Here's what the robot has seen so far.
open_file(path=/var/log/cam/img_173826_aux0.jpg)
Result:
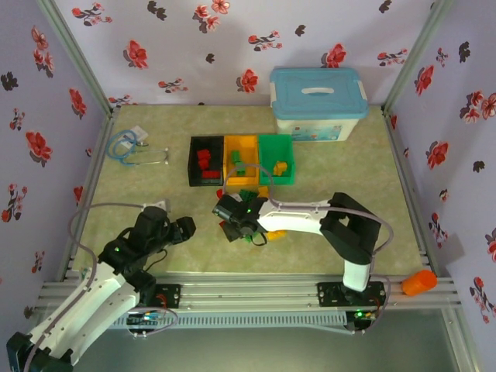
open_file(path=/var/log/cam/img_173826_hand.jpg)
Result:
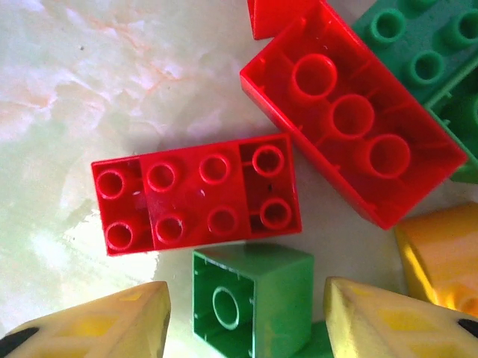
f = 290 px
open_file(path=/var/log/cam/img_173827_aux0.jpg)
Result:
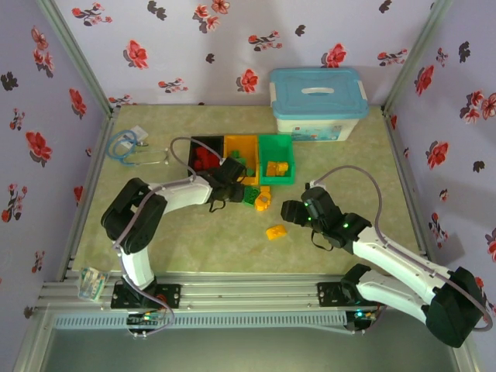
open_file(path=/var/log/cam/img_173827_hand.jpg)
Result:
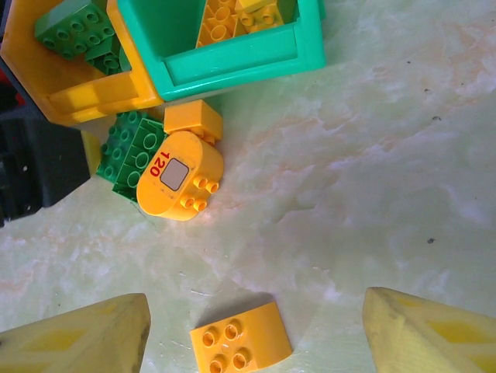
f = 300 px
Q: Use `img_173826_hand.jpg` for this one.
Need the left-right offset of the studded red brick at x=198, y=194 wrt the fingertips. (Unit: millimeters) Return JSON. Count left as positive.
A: {"left_mm": 15}
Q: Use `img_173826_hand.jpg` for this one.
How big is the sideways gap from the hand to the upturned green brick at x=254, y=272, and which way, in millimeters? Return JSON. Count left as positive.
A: {"left_mm": -2}
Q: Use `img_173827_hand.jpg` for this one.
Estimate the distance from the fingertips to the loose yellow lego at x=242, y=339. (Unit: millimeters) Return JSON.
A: {"estimate_mm": 98}
